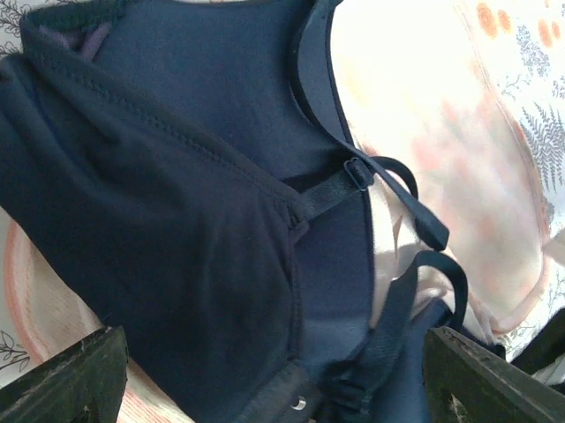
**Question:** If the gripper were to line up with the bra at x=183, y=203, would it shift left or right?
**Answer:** left

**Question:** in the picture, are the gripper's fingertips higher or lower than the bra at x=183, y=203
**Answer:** lower

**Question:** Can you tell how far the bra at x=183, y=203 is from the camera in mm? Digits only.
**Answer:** 130

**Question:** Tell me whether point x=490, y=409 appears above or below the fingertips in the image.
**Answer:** below

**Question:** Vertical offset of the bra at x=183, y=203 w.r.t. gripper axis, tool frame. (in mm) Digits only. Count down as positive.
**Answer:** -19

